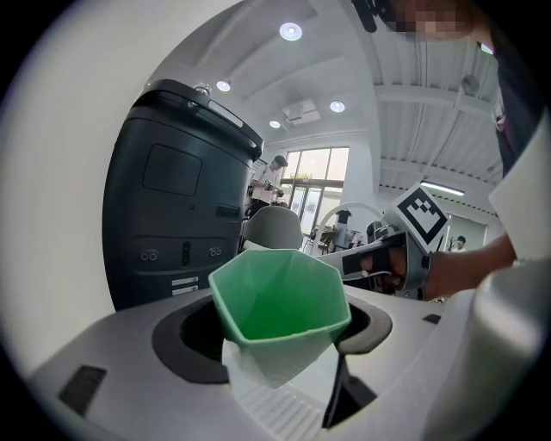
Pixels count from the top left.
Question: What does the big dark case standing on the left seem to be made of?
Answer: Hard black plastic

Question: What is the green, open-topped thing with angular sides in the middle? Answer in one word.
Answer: Cup

Question: What's the camera's distance to the green cup at 277,301?
Answer: 0.109 m.

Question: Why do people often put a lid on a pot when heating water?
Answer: A lid traps heat and steam, so the water boils faster.

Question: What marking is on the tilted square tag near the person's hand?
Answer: Black-and-white blocky code pattern

